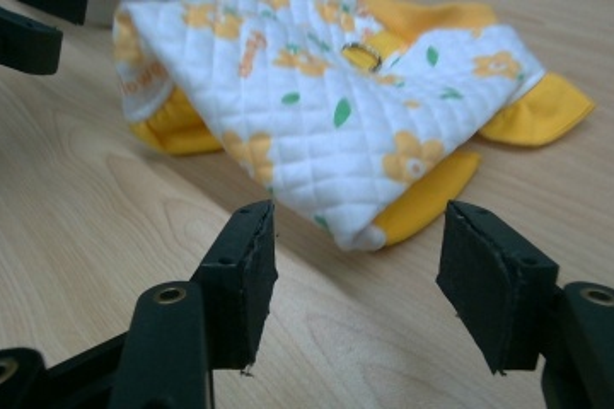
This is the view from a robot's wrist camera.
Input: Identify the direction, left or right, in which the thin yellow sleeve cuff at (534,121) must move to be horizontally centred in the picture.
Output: Left.
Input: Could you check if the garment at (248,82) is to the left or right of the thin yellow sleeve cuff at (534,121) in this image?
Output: Left.
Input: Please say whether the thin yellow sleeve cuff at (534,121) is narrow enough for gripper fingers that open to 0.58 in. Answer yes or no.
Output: No.
